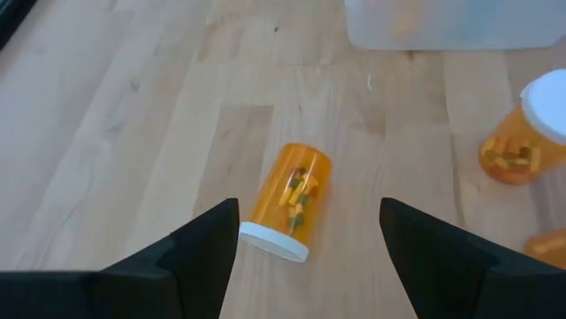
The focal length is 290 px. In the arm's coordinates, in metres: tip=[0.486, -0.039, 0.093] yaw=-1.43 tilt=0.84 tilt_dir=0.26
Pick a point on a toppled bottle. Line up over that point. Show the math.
Toppled bottle: pixel (289, 201)
Where the gripper would land: (318, 255)
Error right in the image ≈ -0.015 m
Error up in the image ≈ 0.027 m
Image right, in the arm's axes = (cos(yaw), sin(yaw)) = (cos(-1.43), sin(-1.43)) = (0.140, -0.990)
Image up, in the arm's axes = (-sin(yaw), cos(yaw)) = (0.990, 0.140)
Move = error right × image right + error up × image up = -0.015 × (0.140, -0.990) + 0.027 × (0.990, 0.140) = (0.025, 0.019) m
Goal = tip + move = (0.486, -0.039) + (0.025, 0.019) = (0.511, -0.020) m
Distance to move = √(0.025² + 0.019²) = 0.031 m
Already lined up (within 0.02 m)? 0.031 ≥ 0.02, so no
